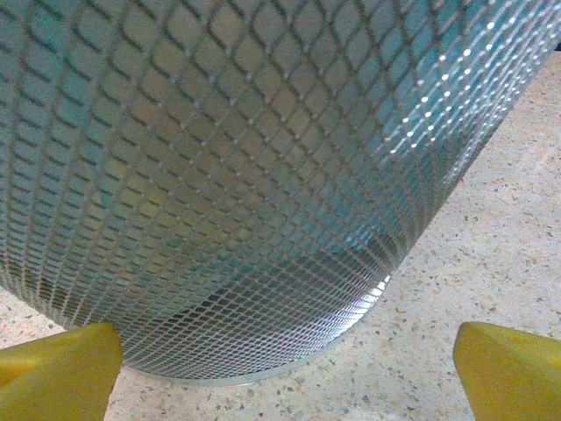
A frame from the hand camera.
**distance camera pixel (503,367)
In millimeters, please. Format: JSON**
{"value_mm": 75}

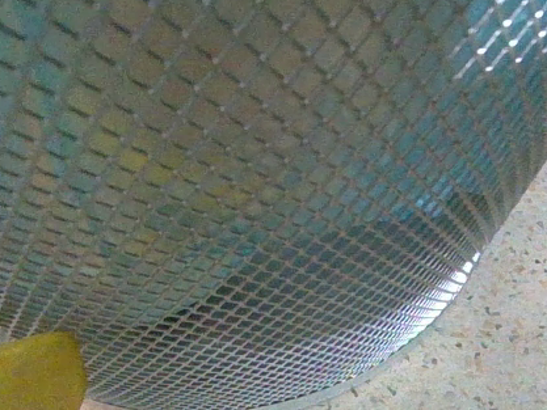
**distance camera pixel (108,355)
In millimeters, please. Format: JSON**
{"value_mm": 115}

